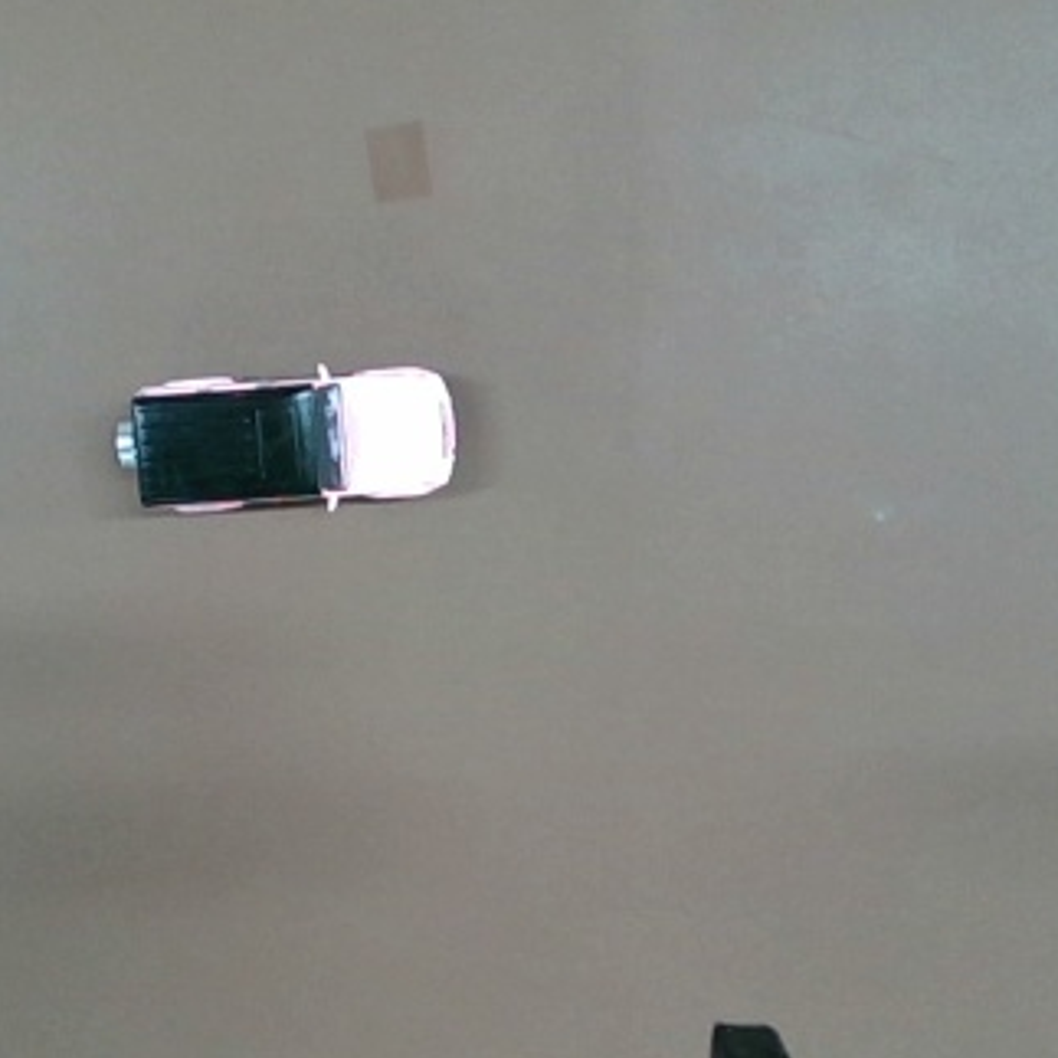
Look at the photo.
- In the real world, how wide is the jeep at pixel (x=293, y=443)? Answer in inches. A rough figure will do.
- Approximately 2 in.
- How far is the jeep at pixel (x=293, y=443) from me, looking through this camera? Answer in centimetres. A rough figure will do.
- Close to 50 cm.
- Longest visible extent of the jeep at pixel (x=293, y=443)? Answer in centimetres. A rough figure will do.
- It's 14 cm long.
